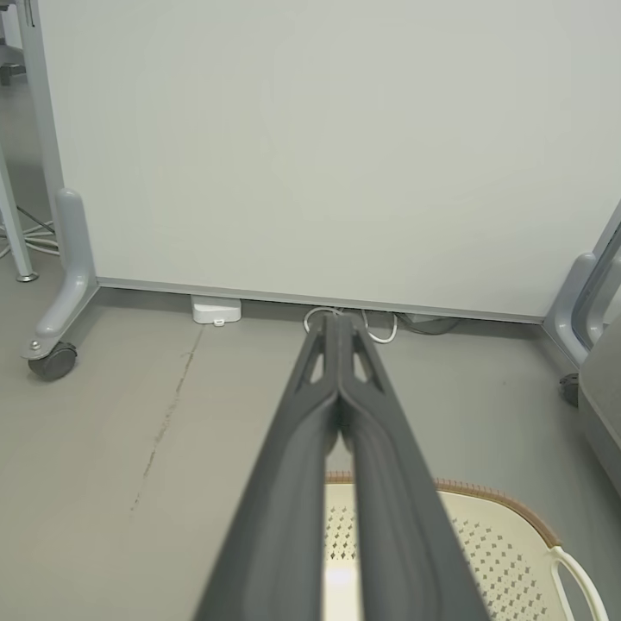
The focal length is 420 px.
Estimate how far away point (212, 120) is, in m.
0.63
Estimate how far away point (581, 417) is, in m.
0.68
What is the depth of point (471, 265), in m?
0.82
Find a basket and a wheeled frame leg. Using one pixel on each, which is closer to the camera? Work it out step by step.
Basket: pixel (517, 557), depth ≈ 43.4 cm
Wheeled frame leg: pixel (49, 354), depth ≈ 63.5 cm
Compare the depths: 43.4 < 63.5
Closer to the camera: basket
